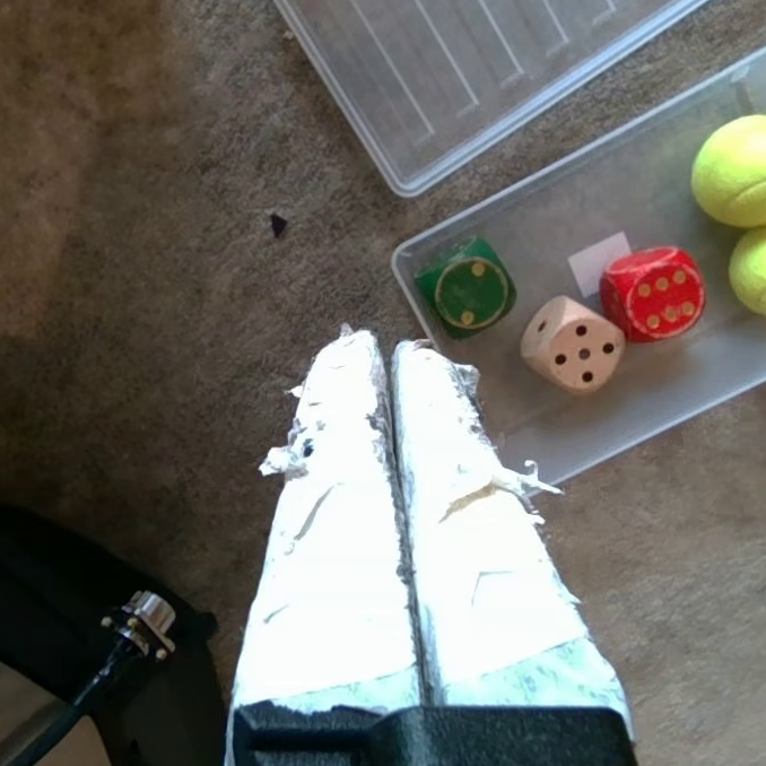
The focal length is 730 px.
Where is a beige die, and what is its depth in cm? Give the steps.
Location: (573, 344)
Edges: (530, 322), (615, 371)
Apparent span = sqrt((615 - 530)**2 + (371 - 322)**2) = 98 px
Physical span ~ 6.1 cm
Depth = focal length * physical span / apparent span = 730 * 6.1 / 98 = 45.4 cm
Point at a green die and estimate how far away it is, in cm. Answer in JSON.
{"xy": [463, 286], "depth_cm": 44.5}
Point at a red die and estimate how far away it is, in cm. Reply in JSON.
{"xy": [652, 292], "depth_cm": 44.7}
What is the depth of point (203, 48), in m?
0.46
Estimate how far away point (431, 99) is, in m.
0.47
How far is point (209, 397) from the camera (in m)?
0.53
